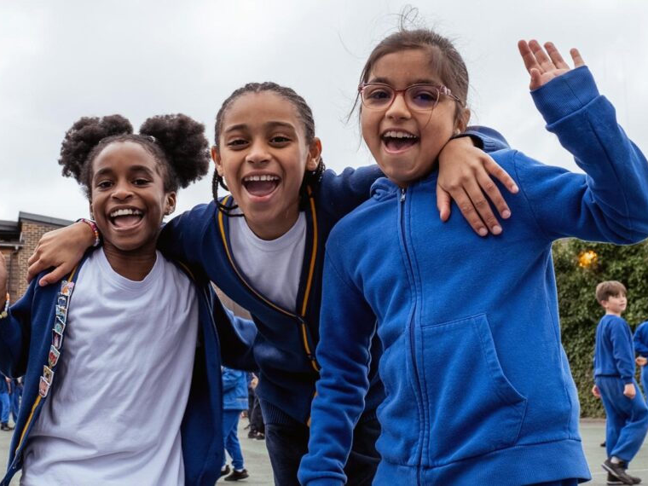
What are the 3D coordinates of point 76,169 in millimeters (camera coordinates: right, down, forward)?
(-1044, -311, 3446)

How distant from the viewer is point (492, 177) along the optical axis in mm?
2082

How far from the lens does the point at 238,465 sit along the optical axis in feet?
27.4

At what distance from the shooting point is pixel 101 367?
2879 millimetres

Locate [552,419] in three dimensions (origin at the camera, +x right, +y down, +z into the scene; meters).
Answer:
(0.52, 0.40, 1.87)

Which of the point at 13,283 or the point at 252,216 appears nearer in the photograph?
the point at 252,216

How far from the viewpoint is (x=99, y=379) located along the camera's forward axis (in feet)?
9.42

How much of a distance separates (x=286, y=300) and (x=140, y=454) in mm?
744

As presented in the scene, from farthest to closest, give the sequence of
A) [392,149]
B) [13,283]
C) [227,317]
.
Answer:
[13,283], [227,317], [392,149]

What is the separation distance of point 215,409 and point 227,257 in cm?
57

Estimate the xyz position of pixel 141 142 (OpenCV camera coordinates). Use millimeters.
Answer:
(-708, -388, 3172)

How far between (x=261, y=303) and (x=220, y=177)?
495mm

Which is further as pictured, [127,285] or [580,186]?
[127,285]

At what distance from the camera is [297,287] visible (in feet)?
9.57

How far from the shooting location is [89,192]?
326 centimetres

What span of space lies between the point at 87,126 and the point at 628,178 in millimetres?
2308

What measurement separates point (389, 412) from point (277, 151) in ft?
3.32

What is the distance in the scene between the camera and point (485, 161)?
2.08 metres

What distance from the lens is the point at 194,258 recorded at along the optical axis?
306 cm

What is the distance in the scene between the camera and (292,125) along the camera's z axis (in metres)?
2.82

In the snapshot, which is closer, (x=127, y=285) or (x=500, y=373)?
(x=500, y=373)

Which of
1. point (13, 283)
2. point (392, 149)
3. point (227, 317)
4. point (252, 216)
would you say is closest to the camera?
point (392, 149)

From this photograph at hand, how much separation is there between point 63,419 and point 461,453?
157 cm
